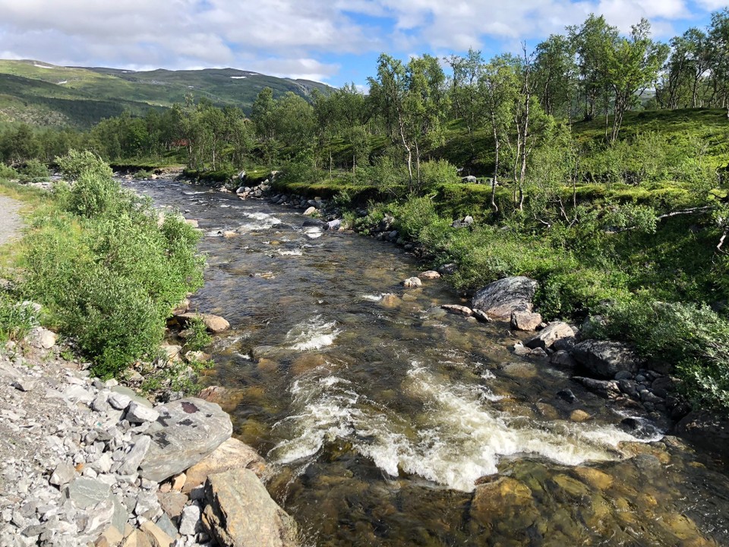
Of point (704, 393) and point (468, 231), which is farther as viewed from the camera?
point (468, 231)

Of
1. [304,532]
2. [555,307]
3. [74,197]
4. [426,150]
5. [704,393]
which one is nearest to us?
[304,532]

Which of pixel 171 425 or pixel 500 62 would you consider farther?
pixel 500 62

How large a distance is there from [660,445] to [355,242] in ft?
97.1

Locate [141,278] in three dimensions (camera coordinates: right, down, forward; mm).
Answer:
(-8318, 184, 15688)

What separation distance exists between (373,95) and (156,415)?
65414mm

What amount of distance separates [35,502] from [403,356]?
12411 mm

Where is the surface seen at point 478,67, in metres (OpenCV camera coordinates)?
(10.21, -18.48, 37.81)

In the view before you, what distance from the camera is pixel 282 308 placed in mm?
22250

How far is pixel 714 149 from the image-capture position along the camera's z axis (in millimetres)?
42406

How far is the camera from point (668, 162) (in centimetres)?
3338

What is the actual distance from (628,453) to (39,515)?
534 inches

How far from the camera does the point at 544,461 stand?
11.3 m

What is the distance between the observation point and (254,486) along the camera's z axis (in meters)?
9.23

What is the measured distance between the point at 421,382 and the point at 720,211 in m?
16.2

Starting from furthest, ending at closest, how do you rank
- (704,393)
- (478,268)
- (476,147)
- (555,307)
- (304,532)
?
(476,147) > (478,268) > (555,307) > (704,393) > (304,532)

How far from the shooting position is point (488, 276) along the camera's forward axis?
2528 centimetres

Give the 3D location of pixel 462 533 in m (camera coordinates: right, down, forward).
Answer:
(2.12, 5.64, 9.12)

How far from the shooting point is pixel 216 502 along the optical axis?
28.3 feet

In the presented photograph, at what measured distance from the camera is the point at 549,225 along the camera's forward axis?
98.3 feet

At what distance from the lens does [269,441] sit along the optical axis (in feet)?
39.3

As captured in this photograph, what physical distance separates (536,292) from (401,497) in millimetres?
15124

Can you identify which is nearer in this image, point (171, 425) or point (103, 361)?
point (171, 425)
